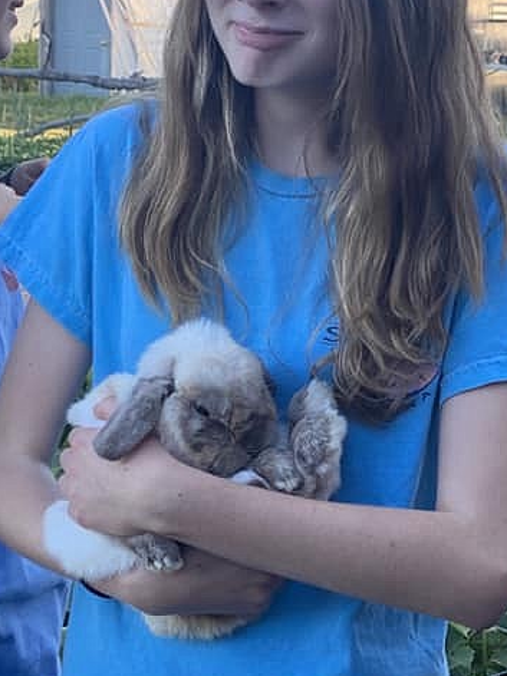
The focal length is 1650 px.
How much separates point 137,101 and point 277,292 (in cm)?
33

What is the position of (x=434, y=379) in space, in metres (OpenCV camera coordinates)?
(0.18, 0.04, 1.60)

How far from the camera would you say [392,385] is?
1591 millimetres

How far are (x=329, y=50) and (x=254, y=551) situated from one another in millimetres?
518

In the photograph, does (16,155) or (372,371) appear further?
(16,155)

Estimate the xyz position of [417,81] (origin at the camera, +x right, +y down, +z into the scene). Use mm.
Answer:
(165, -258, 1676)

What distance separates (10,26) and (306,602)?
898 millimetres

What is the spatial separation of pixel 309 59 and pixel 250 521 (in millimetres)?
483

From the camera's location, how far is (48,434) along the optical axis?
5.63 feet

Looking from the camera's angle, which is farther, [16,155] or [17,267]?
[16,155]

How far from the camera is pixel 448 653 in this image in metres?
3.34

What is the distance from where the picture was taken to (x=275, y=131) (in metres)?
1.74

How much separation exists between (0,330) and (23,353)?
0.24 m

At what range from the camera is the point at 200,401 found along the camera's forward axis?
154 centimetres

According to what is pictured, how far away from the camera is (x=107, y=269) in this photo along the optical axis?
5.68 ft

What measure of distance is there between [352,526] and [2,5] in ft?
2.85

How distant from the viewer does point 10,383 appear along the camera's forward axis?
173cm

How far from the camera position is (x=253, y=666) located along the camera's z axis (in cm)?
158

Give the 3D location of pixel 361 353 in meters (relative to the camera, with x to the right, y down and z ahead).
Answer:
(0.10, 0.02, 1.58)

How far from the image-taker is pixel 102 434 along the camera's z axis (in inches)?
62.0
